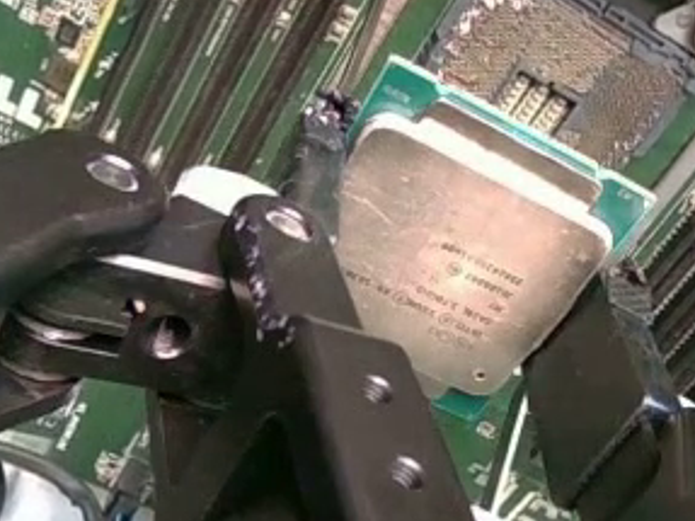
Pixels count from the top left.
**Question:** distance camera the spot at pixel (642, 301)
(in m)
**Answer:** 0.146 m

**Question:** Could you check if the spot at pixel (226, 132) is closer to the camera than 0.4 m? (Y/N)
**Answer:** Y

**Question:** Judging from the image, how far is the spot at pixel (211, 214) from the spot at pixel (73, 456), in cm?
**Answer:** 15.0 cm

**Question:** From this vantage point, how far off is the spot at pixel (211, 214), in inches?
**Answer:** 4.9 in

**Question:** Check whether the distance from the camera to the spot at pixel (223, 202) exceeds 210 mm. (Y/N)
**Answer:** N

